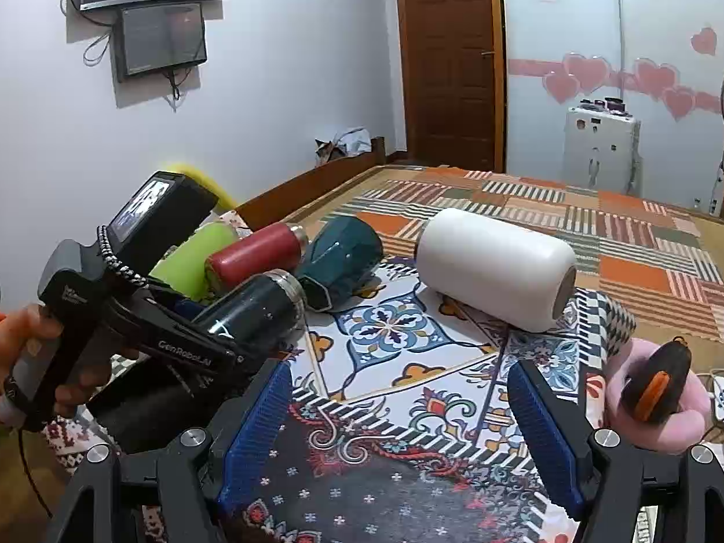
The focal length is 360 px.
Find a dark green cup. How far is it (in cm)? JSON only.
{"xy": [338, 262], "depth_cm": 33.4}
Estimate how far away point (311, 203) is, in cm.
116.4
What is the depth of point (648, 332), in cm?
53.4
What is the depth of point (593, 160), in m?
1.496
